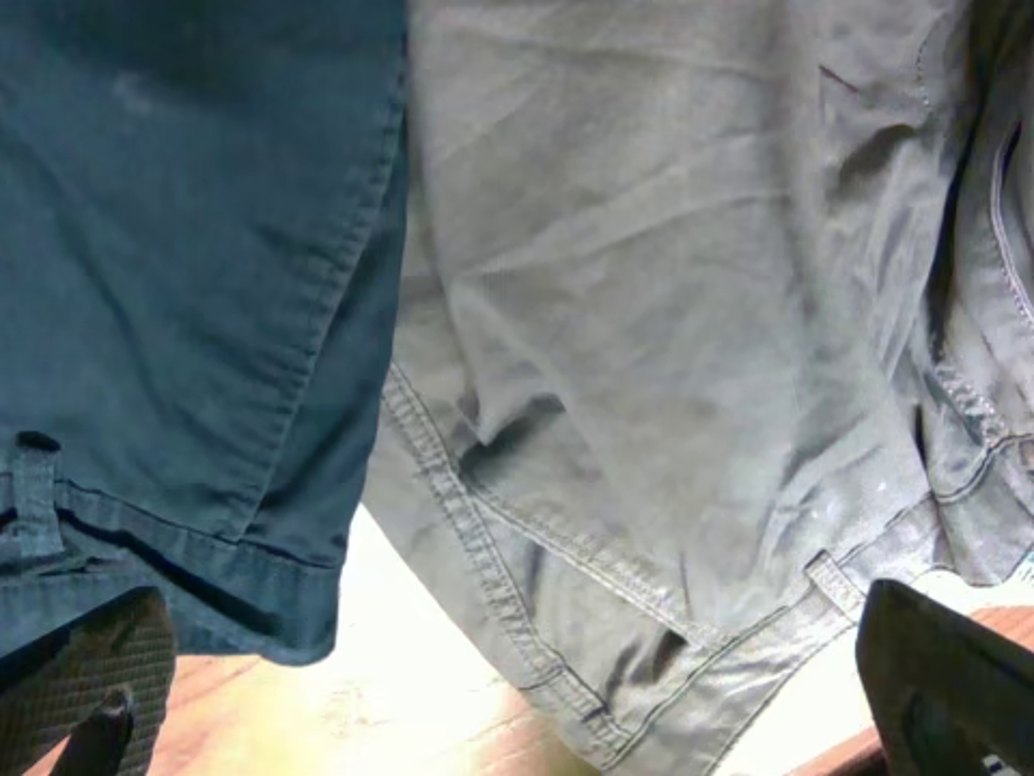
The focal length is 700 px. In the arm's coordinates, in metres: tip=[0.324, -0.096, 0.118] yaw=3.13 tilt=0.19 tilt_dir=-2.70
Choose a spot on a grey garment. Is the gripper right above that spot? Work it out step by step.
Grey garment: at (731, 324)
Spot straight below the gripper: (440, 356)
Offset right in the image ≈ 0.088 m
Offset up in the image ≈ 0.010 m
Image right, in the arm's axes = (cos(yaw), sin(yaw)) = (cos(3.13), sin(3.13)) = (-1.000, 0.012)
Image up, in the arm's axes = (-sin(yaw), cos(yaw)) = (-0.012, -1.000)
Move = offset right × image right + offset up × image up = 0.088 × (-1.000, 0.012) + 0.010 × (-0.012, -1.000) = (-0.088, -0.009) m
New position = tip + move = (0.324, -0.096) + (-0.088, -0.009) = (0.236, -0.105) m
Length of the move = √((-0.088)² + (-0.009)²) = 0.088 m
Lined up (within 0.02 m)? 0.088 ≥ 0.02, so no
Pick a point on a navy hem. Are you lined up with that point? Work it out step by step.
Navy hem: at (149, 531)
Spot straight below the gripper: (440, 356)
Offset right in the image ≈ -0.089 m
Offset up in the image ≈ -0.048 m
Image right, in the arm's axes = (cos(yaw), sin(yaw)) = (cos(3.13), sin(3.13)) = (-1.000, 0.012)
Image up, in the arm's axes = (-sin(yaw), cos(yaw)) = (-0.012, -1.000)
Move = offset right × image right + offset up × image up = -0.089 × (-1.000, 0.012) + (-0.048) × (-0.012, -1.000) = (0.090, 0.047) m
New position = tip + move = (0.324, -0.096) + (0.090, 0.047) = (0.414, -0.049) m
Length of the move = √(0.090² + 0.047²) = 0.102 m
Lined up (within 0.02 m)? 0.102 ≥ 0.02, so no
